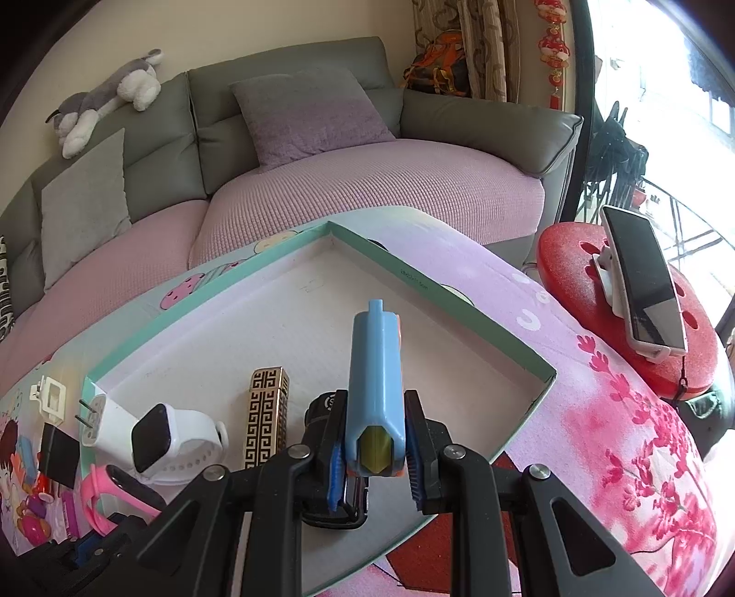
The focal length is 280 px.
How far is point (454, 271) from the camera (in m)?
0.236
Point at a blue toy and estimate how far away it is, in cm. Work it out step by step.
Location: (375, 381)
Endpoints: (348, 388), (402, 388)
Size in the image = 402 - 348 = 54 px
Physical size: about 1.9 cm
Distance = focal length * physical size / size in the image = 280 * 1.9 / 54 = 9.9 cm
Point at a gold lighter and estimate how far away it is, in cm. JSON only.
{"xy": [267, 413], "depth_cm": 14.2}
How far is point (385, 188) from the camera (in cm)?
44.2
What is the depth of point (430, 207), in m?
0.457
